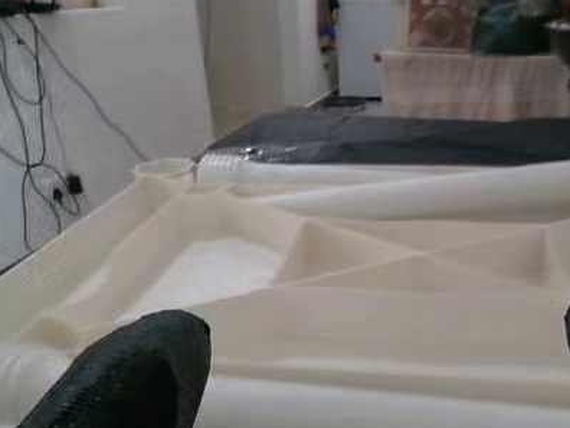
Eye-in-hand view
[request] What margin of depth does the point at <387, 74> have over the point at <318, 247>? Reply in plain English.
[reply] Compared with the point at <318, 247>, the point at <387, 74> is farther from the lens by 116.1 cm.
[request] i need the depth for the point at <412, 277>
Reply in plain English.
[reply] The point at <412, 277> is at a depth of 34.3 cm.
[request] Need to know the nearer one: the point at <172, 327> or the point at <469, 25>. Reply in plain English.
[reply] Of the point at <172, 327> and the point at <469, 25>, nearest the camera position is the point at <172, 327>.
